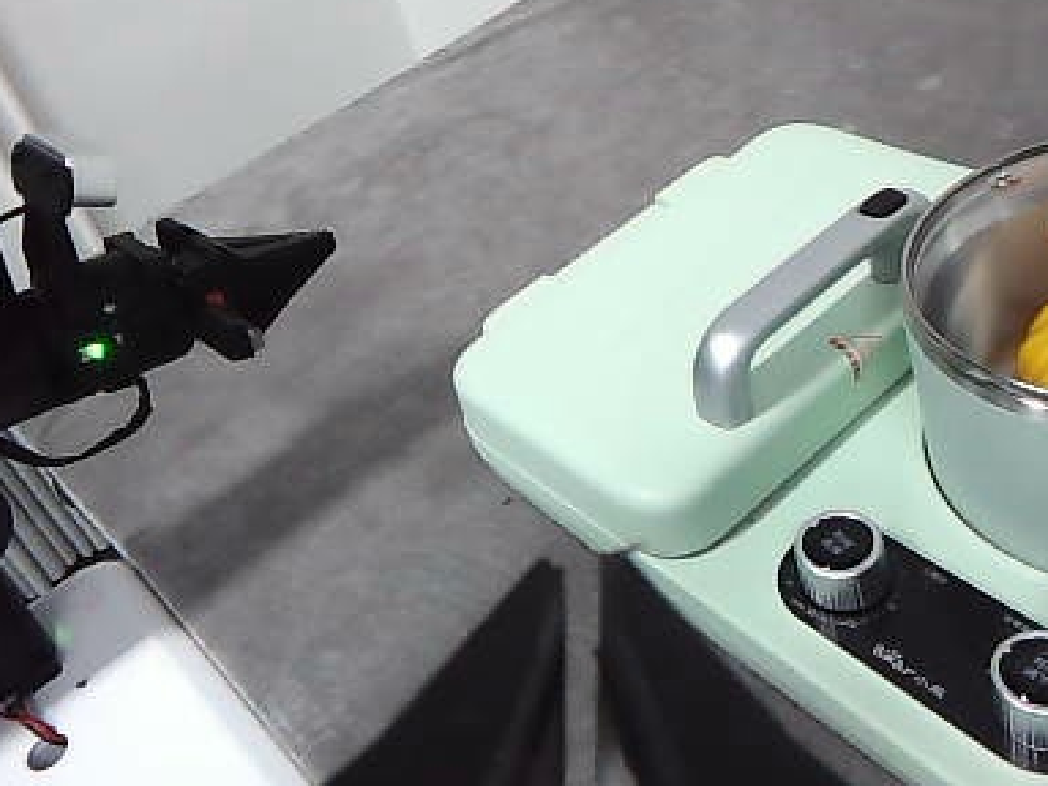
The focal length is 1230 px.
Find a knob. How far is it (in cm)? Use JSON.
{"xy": [841, 555], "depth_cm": 45.8}
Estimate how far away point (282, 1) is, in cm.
169.8
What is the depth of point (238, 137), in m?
1.726
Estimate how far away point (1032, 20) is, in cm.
87.2
